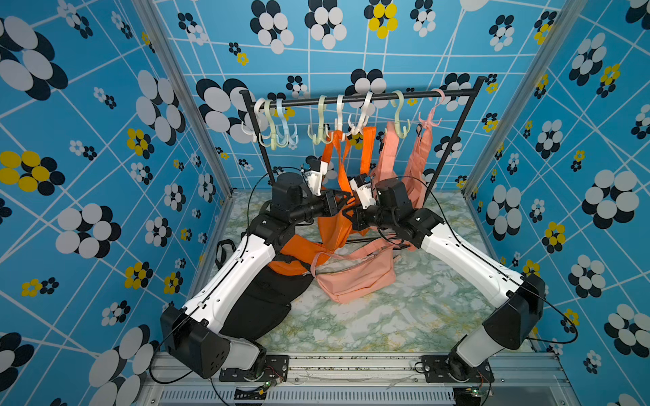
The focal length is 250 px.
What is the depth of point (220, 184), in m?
1.204
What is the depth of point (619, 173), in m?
0.602
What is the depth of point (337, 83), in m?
0.886
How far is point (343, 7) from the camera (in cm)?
72.6
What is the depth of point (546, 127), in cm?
81.2
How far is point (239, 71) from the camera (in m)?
0.847
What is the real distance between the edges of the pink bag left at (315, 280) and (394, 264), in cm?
28.7
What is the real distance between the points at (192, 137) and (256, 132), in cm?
43.8
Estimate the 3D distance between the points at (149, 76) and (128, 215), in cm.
42.2
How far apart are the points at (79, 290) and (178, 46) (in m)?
0.743
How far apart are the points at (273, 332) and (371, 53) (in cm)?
97.4
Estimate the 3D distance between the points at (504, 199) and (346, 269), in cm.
69.5
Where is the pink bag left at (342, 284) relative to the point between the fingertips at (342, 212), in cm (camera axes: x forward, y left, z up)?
11.5, -0.5, -25.2
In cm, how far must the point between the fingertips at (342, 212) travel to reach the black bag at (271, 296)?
40.4
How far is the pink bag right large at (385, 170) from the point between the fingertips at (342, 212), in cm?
19.2
